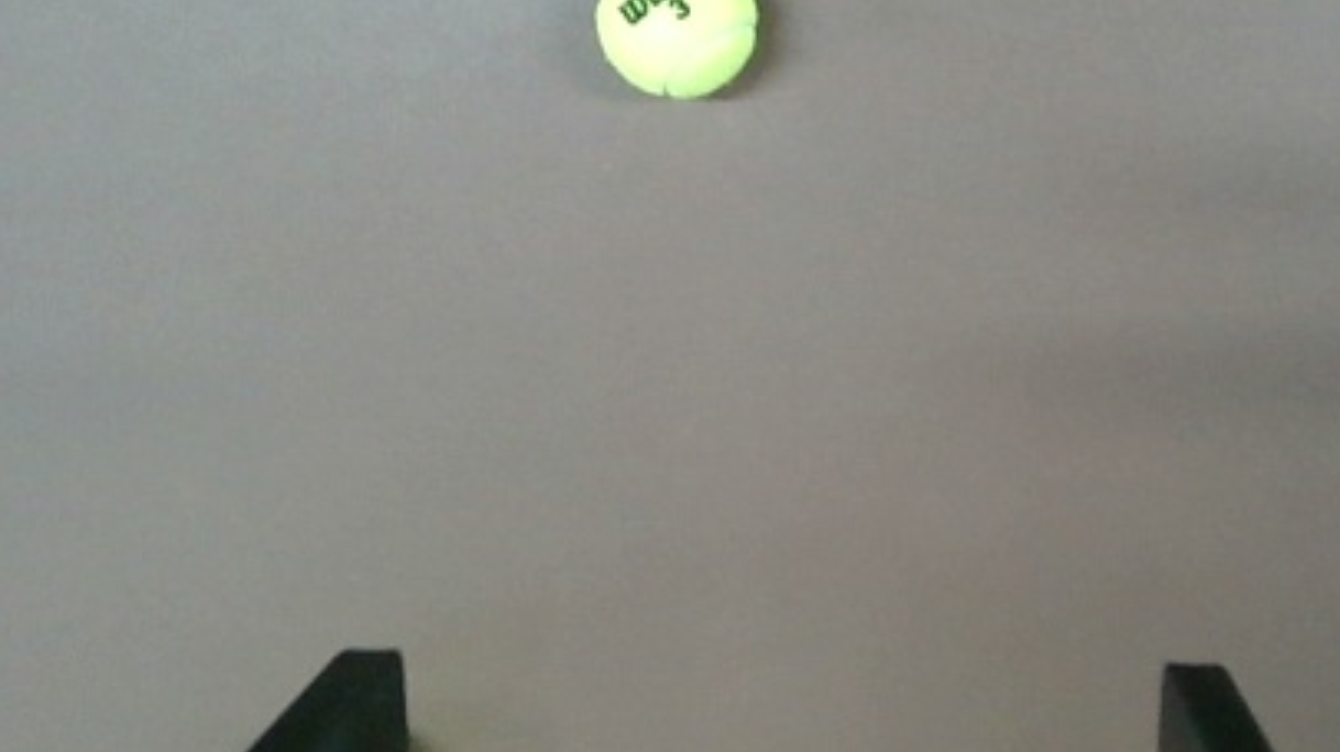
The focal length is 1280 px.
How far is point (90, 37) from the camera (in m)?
0.60
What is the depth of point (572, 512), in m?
0.63
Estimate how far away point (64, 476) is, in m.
0.64
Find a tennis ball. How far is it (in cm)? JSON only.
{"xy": [674, 21], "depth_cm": 53.5}
